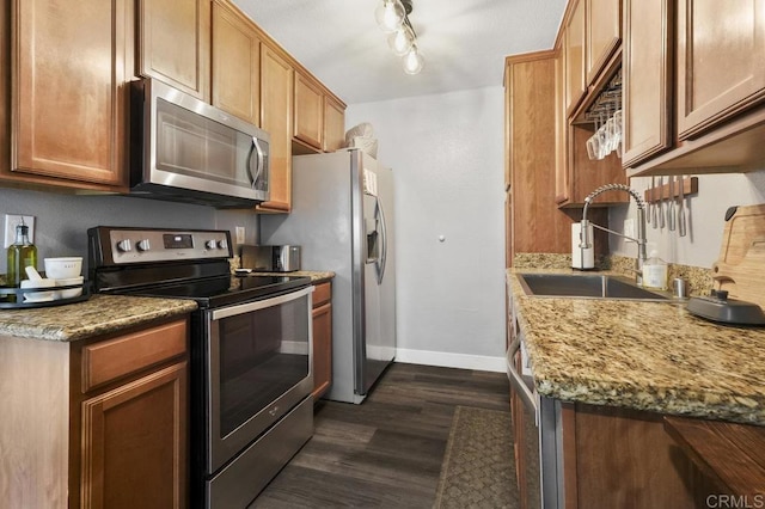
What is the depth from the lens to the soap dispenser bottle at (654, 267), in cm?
141.0
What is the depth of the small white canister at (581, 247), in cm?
208.8
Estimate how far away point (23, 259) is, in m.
1.280
